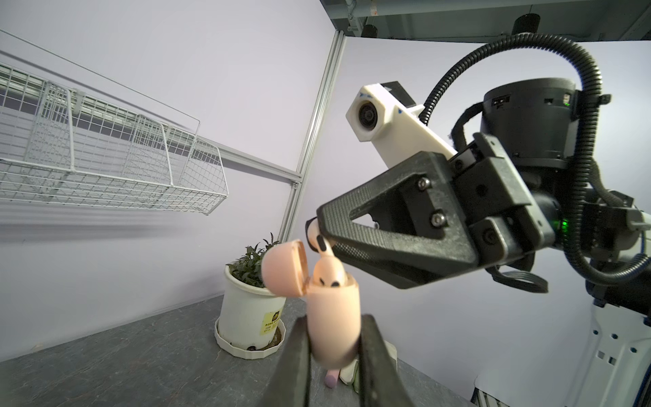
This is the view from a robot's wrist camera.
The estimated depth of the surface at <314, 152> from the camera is 92.2 cm.
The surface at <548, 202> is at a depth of 14.6 cm.
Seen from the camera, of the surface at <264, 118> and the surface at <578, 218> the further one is the surface at <264, 118>.
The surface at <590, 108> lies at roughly 13.9 cm from the camera.
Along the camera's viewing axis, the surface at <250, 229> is 76.8 cm out.
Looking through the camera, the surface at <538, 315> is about 59.2 cm away.
